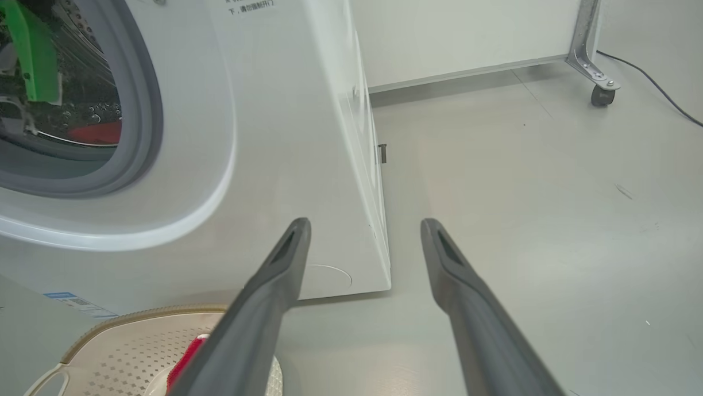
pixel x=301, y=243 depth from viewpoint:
4 in
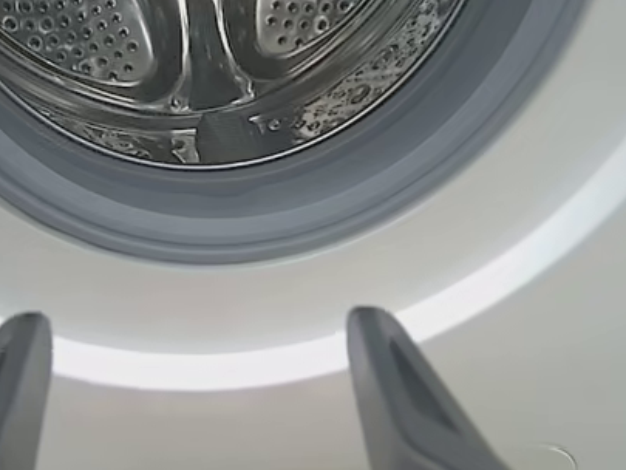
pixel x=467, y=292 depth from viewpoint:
17 in
